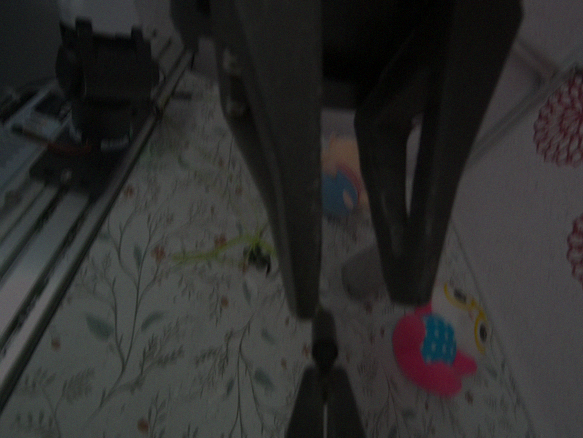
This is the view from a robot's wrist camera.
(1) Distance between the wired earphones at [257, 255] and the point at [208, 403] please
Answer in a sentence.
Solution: I get 0.177 m.
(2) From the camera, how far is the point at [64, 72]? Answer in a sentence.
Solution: That's 0.344 m.
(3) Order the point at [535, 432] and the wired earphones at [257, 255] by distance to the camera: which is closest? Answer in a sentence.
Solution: It's the wired earphones at [257, 255].
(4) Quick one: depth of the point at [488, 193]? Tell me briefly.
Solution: 0.739 m, roughly.
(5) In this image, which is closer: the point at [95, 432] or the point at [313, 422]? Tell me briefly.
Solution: Looks like the point at [313, 422].
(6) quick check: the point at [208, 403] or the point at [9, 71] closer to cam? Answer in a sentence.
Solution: The point at [208, 403] is the nearer one.
